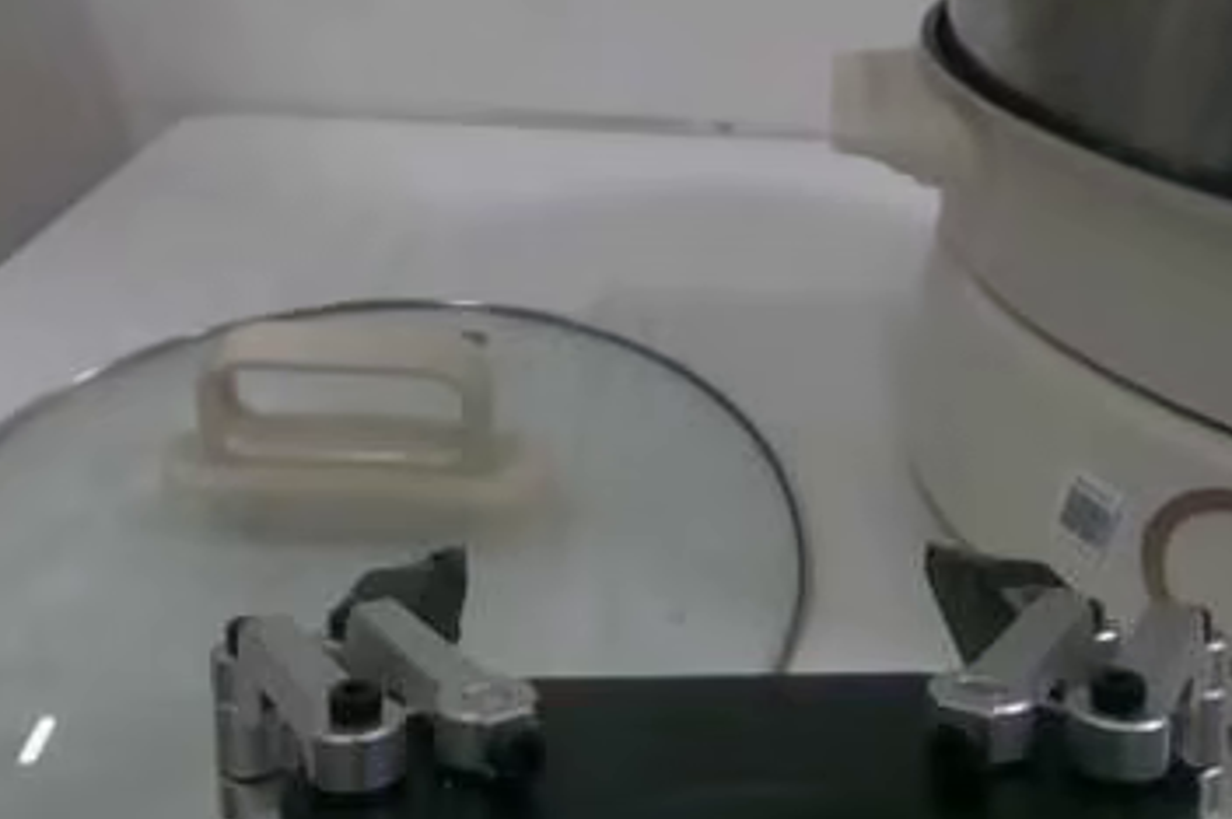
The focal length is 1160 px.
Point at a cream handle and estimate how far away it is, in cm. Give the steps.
Location: (330, 348)
Edges: (201, 386), (491, 396)
Size in pixels = sqrt((491 - 201)**2 + (396 - 386)**2) = 290 px
Actual size ~ 8.7 cm
Depth = focal length * actual size / size in pixels = 1160 * 8.7 / 290 = 34.8 cm
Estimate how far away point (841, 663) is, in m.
0.329
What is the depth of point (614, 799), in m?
0.142
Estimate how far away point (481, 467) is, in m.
0.351
